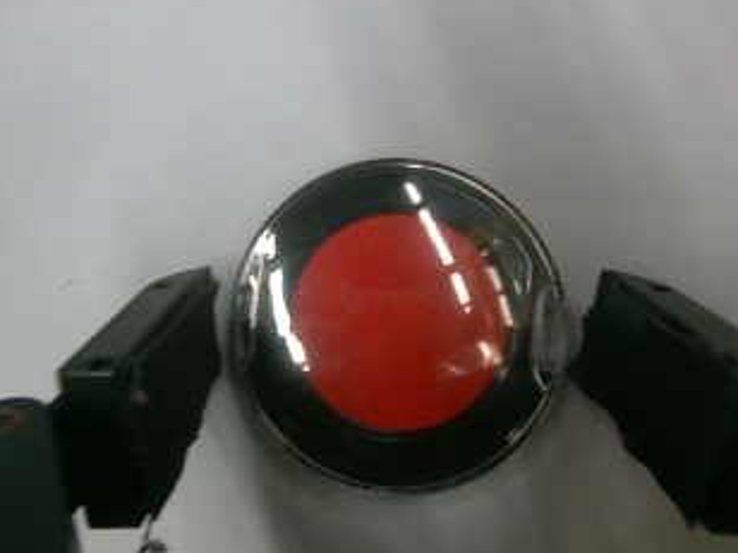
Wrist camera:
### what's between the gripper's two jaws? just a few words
a round black and red object with a clear cover

### Could you estimate how far the round case near (398, 331) is from the camera, in cm? Tell me briefly.
About 9.7 cm.

### What's the length of the vector from the round case near (398, 331) to the spot at pixel (561, 338), in cm? Tell me briefly.
The distance is about 3.0 cm.

### Along the viewing direction, how far away is the spot at pixel (561, 338), in cm? Tell me briefly.
9.7 cm, roughly.

### The spot at pixel (94, 518) — depth, in cm? Tell me briefly.
The camera is 6.3 cm from the spot at pixel (94, 518).

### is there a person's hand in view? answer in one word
no

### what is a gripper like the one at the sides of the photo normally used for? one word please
grasping

